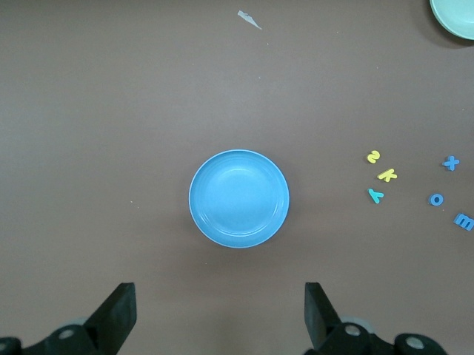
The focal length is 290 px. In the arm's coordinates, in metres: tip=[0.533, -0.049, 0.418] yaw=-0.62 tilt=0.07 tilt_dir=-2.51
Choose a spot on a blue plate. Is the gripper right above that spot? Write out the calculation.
Blue plate: at (238, 198)
Spot straight below the gripper: (238, 180)
Error right in the image: about 0.000 m
Error up in the image: about -0.037 m
Image right, in the arm's axes = (cos(yaw), sin(yaw)) = (cos(-0.62), sin(-0.62)) = (0.814, -0.581)
Image up, in the arm's axes = (-sin(yaw), cos(yaw)) = (0.581, 0.814)
Move = error right * image right + error up * image up = 0.000 * (0.814, -0.581) + (-0.037) * (0.581, 0.814) = (-0.021, -0.030) m
Target = tip + move = (0.533, -0.049) + (-0.021, -0.030) = (0.512, -0.079) m
Distance to move = sqrt((-0.021)^2 + (-0.030)^2) = 0.037 m
Lined up (within 0.02 m)? 0.037 >= 0.02, so no
